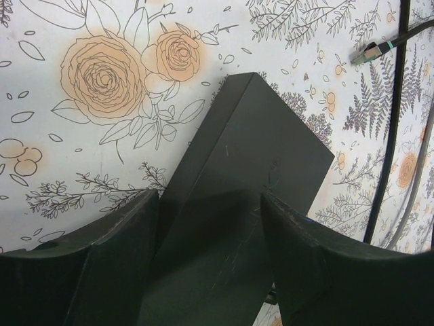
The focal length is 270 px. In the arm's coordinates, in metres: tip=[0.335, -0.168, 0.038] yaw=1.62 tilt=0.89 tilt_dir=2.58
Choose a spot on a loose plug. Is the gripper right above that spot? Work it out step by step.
Loose plug: at (369, 52)
Spot straight below the gripper: (209, 197)
Error right in the image: about 0.166 m
Error up in the image: about 0.099 m
Image right, in the arm's axes = (cos(yaw), sin(yaw)) = (cos(1.62), sin(1.62)) = (-0.049, 0.999)
Image up, in the arm's axes = (-sin(yaw), cos(yaw)) = (-0.999, -0.049)
Move = error right * image right + error up * image up = 0.166 * (-0.049, 0.999) + 0.099 * (-0.999, -0.049) = (-0.107, 0.161) m
Target = tip + move = (0.335, -0.168) + (-0.107, 0.161) = (0.228, -0.007) m
Length of the move = sqrt((-0.107)^2 + 0.161^2) = 0.193 m
Lined up (within 0.02 m)? 0.193 >= 0.02, so no
